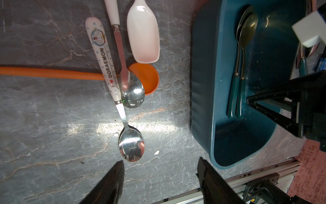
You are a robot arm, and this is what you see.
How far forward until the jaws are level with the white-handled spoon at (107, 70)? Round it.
6 centimetres
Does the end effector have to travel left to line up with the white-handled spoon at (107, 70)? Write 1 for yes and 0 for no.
1
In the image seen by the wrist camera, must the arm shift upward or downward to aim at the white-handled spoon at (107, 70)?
up
